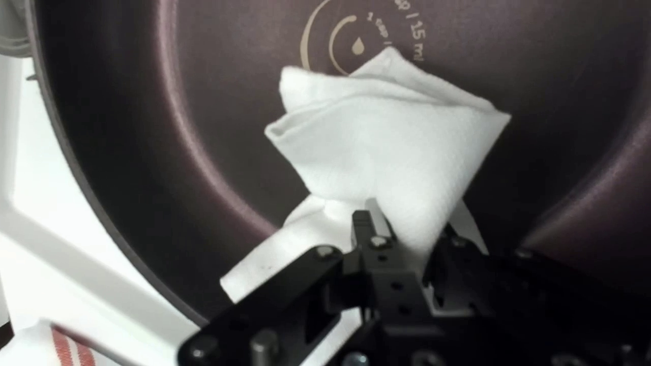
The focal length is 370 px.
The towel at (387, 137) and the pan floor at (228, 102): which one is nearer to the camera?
It's the towel.

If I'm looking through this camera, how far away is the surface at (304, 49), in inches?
Depth: 7.6 inches.

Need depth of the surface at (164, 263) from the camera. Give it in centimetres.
The depth is 19.9 centimetres.

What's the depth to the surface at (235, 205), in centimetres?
Close to 22.7 centimetres.

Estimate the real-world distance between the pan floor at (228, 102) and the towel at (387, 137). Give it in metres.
Just about 0.110 metres.

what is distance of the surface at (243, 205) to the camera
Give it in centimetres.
Depth: 22.7 centimetres.

